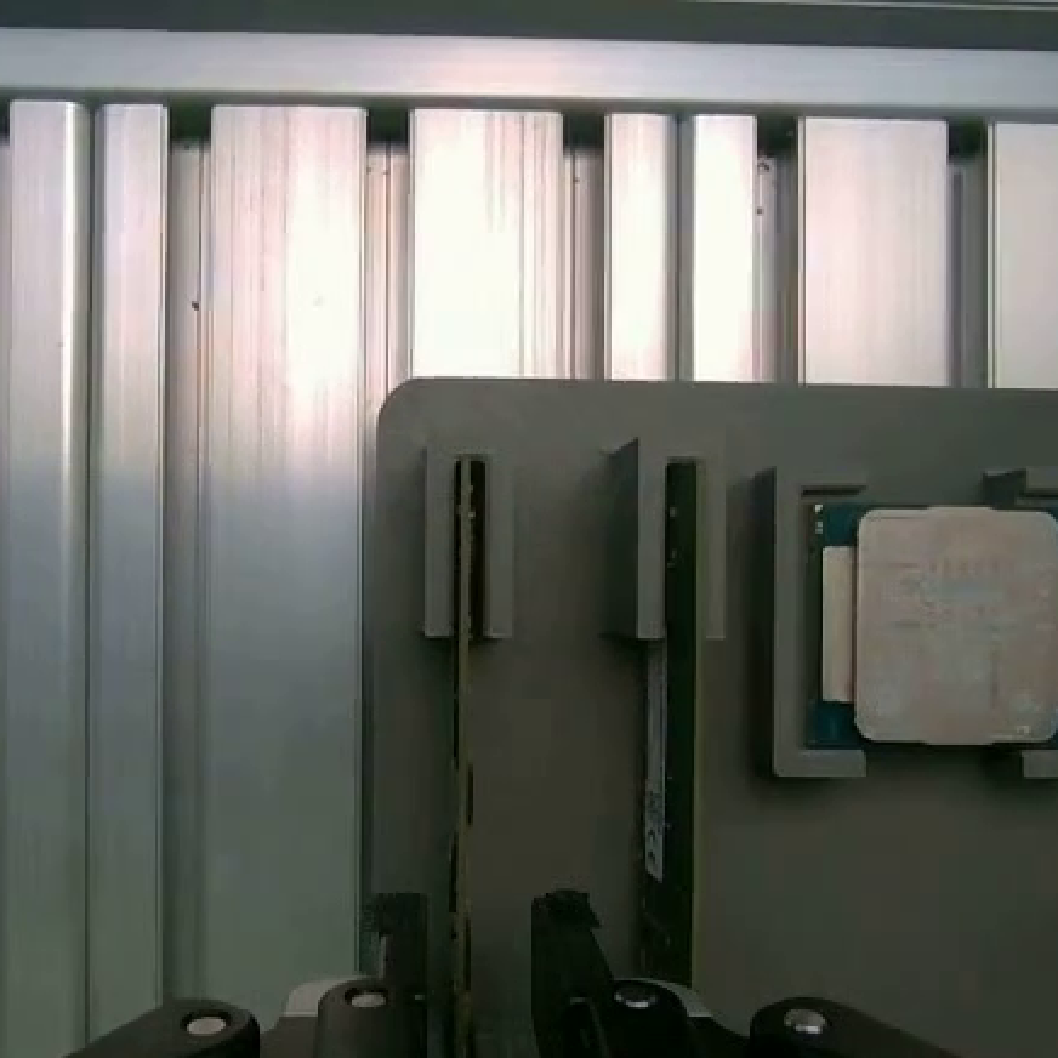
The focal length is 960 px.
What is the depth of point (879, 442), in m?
0.187
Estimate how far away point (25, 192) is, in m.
0.191
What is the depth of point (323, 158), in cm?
19.3
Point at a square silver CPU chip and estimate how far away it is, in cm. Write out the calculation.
Position in the image: (964, 588)
Edges: (965, 508), (965, 743)
Apparent size = 743 - 508 = 235 px
Physical size ≈ 4.3 cm
Depth = focal length × physical size / apparent size = 960 × 4.3 / 235 = 17.6 cm
